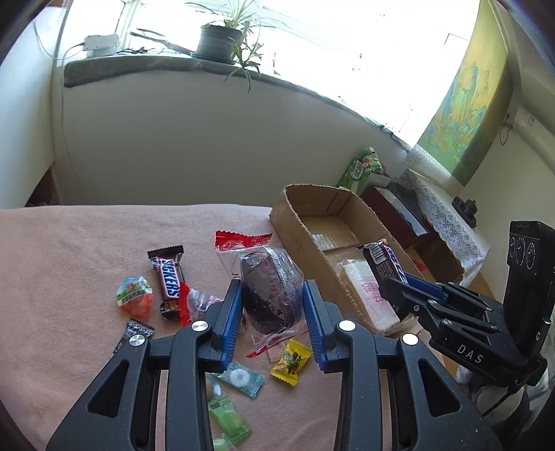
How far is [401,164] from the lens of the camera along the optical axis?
992 mm

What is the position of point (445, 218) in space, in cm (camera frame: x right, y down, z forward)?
(90.8, -6.6, 85.1)

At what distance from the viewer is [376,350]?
0.061 meters

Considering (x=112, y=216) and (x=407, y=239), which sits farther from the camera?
(x=407, y=239)

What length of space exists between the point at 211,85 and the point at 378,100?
5.479ft

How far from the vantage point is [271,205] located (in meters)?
0.923

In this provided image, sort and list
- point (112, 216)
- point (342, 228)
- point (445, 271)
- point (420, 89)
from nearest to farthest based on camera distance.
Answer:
point (112, 216)
point (342, 228)
point (445, 271)
point (420, 89)

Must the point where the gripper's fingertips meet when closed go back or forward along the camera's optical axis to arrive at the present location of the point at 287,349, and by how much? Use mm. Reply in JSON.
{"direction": "forward", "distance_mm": 63}

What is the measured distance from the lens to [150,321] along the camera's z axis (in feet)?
0.559

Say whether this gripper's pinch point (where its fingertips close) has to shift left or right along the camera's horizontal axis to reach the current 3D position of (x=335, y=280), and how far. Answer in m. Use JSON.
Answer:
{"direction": "right", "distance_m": 0.064}

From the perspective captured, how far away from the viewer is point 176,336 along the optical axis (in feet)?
0.228

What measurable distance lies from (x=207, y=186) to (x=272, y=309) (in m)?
0.697

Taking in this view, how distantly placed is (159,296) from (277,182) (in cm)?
71.1

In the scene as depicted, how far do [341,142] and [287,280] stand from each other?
82.8 cm

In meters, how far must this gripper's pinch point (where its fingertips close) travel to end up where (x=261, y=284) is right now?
0.025

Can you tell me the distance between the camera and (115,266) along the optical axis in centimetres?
18.9

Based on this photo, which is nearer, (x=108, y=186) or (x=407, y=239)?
(x=108, y=186)

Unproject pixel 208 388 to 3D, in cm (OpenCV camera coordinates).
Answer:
(-5.7, 14.0, 14.4)

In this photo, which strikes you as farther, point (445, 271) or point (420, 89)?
point (420, 89)

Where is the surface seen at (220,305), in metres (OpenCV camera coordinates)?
(-0.025, 0.036, 0.097)

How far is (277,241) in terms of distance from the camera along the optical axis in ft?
1.003

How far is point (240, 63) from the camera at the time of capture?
1.200 feet

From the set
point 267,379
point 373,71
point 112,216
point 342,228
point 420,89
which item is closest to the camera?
point 267,379

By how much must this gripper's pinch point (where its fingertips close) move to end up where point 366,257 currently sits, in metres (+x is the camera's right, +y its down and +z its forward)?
(0.082, -0.011, 0.042)

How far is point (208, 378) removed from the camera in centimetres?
15.2

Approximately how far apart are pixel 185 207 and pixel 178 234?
0.181 feet

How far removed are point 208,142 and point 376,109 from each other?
1.697m
